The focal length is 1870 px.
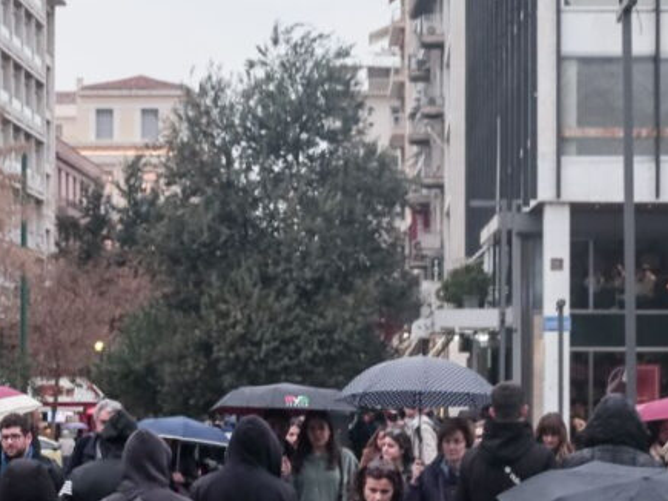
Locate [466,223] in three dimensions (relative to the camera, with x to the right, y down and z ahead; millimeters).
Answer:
(4485, -906, 63973)

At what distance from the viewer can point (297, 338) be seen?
45.2 metres

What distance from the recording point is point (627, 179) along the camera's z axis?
2708 centimetres

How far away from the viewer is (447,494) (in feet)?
41.7

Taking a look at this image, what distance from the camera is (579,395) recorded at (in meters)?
43.5

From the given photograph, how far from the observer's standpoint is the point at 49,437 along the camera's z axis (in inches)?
1867

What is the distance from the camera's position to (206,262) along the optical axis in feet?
153

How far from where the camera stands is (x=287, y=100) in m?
47.0

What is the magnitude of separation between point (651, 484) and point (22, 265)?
106 ft

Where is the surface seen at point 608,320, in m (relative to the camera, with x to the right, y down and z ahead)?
(6.38, 1.63, 43.73)

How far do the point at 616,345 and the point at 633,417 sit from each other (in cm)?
3626

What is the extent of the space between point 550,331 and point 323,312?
13.3 metres

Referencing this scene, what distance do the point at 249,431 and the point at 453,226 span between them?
5846 centimetres

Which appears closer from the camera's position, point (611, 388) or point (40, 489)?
point (40, 489)

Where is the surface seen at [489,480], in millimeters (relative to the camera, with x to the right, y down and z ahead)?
(847, 1254, 10213)

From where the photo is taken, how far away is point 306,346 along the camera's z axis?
149ft

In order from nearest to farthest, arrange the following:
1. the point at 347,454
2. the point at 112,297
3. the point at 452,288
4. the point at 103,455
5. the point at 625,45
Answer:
the point at 103,455
the point at 347,454
the point at 625,45
the point at 452,288
the point at 112,297

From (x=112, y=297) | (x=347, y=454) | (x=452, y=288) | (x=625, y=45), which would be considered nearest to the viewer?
(x=347, y=454)

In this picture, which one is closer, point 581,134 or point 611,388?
point 611,388

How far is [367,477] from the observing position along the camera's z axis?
9.82 metres

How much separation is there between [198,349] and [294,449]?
30915 mm

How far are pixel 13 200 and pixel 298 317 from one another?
9.05m

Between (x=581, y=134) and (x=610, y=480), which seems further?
(x=581, y=134)
